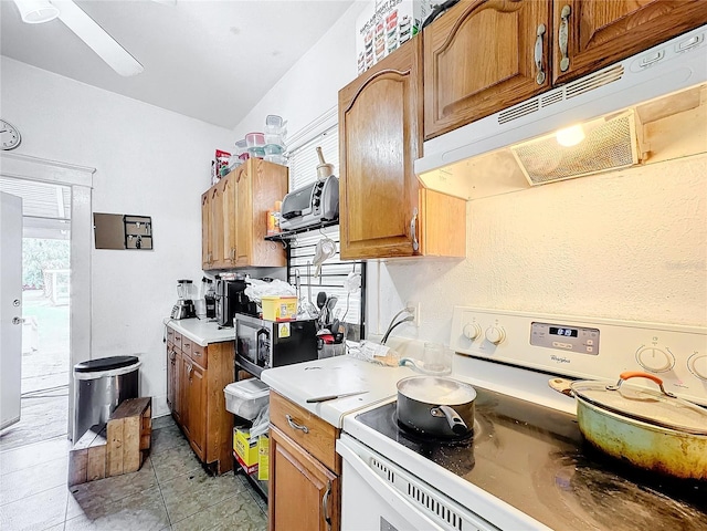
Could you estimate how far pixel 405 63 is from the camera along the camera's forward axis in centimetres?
113

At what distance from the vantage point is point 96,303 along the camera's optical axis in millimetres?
2770

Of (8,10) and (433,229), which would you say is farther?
(8,10)

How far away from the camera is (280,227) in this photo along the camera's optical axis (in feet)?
7.14

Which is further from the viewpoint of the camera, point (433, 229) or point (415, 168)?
point (433, 229)

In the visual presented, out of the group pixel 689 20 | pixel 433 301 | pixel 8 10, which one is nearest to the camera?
pixel 689 20

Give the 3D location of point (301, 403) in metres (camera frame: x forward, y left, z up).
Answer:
(1.04, 0.18, -0.47)

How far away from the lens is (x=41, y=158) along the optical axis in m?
2.53

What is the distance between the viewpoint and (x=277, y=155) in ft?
8.33

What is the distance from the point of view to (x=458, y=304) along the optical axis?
128cm

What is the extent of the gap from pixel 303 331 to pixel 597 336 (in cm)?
128

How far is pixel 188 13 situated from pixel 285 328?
2.02 m

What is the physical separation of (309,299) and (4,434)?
2950 millimetres

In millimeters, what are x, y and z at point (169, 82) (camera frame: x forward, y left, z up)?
(2629, 1575, 1566)

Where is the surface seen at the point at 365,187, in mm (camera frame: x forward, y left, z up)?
(1295, -49, 328)

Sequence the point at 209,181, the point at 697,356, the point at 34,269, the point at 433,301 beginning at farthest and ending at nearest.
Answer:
1. the point at 34,269
2. the point at 209,181
3. the point at 433,301
4. the point at 697,356

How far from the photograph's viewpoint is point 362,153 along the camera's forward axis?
131 cm

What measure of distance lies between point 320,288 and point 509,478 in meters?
1.65

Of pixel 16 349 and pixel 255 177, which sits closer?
pixel 255 177

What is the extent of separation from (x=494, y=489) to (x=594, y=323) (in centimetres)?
60

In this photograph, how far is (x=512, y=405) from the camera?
0.96m

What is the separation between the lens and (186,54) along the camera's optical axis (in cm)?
229

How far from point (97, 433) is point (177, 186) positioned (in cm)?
226
